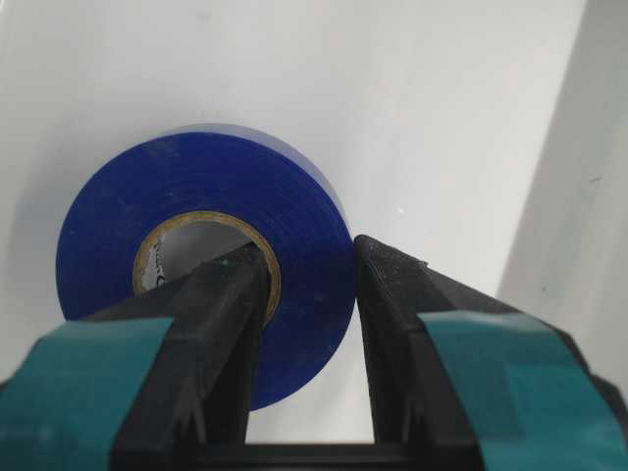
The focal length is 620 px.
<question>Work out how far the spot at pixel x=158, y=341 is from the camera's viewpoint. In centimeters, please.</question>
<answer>around 8.2 cm</answer>
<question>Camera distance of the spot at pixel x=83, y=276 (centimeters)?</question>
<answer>around 13.8 cm</answer>
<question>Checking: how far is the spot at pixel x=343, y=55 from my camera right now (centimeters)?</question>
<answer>around 17.5 cm</answer>
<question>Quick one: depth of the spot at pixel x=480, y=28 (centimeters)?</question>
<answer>around 17.3 cm</answer>
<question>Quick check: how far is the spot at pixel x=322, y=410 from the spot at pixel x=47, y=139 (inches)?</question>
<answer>around 4.4 in</answer>
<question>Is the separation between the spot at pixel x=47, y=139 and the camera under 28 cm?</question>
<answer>yes</answer>
